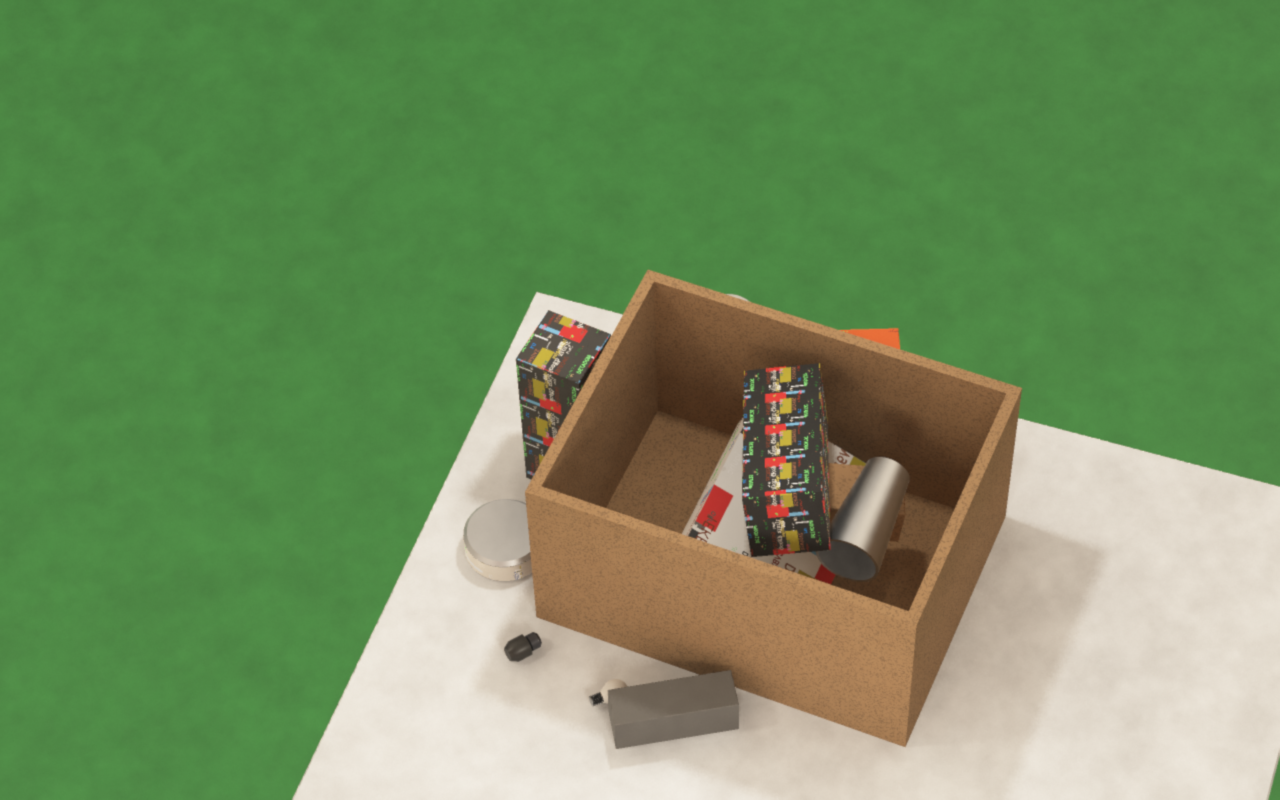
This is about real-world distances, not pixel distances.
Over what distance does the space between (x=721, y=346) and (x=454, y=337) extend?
134.6 centimetres

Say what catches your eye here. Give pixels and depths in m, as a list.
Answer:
- box [785,461]: 2.905 m
- can [499,540]: 3.100 m

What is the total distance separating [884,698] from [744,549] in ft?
0.70

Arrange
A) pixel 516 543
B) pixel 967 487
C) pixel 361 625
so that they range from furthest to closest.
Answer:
pixel 361 625 > pixel 516 543 > pixel 967 487

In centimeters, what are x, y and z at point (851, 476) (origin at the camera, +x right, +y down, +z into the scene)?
(21.2, 7.7, 302.6)

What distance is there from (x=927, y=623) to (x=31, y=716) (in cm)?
159.9

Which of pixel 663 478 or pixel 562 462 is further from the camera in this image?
pixel 663 478

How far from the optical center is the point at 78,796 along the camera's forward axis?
3950 mm

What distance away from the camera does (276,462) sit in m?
4.27

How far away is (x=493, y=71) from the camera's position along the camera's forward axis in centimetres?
472.1

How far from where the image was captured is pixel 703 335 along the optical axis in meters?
3.10

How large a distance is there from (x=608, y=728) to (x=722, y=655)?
0.443 ft

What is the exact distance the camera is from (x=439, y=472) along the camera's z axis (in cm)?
425.4

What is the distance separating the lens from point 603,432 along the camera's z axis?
3.06 meters

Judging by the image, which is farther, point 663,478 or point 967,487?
point 663,478

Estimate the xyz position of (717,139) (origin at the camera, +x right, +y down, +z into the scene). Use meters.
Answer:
(0.118, -0.398, 4.623)

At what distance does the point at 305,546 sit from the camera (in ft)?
13.72

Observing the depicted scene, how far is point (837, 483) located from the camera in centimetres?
301.8
